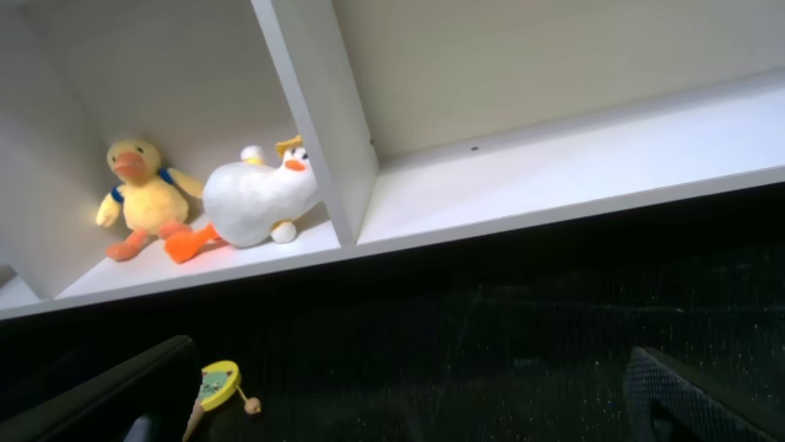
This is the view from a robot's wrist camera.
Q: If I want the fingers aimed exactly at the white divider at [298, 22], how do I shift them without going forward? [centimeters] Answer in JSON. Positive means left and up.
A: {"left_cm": 7.3, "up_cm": 6.5}
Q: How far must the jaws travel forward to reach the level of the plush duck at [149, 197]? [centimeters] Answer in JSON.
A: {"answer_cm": 31.7}
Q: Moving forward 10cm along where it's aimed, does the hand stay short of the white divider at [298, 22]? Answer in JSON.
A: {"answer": true}
